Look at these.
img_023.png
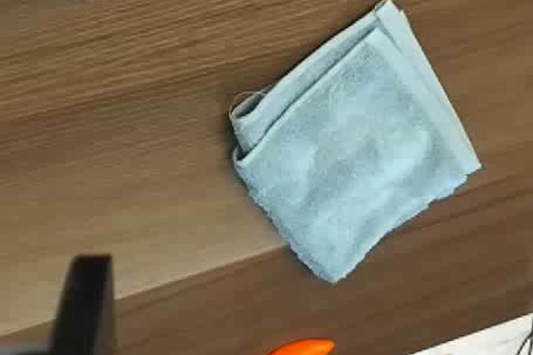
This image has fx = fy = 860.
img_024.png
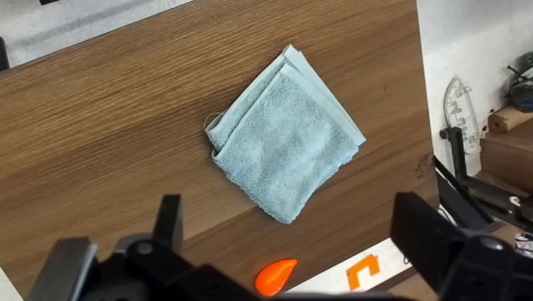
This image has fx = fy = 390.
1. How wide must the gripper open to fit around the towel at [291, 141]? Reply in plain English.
Somewhere near 17.7 centimetres.
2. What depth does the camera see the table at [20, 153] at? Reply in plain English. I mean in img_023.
Around 63.9 centimetres.
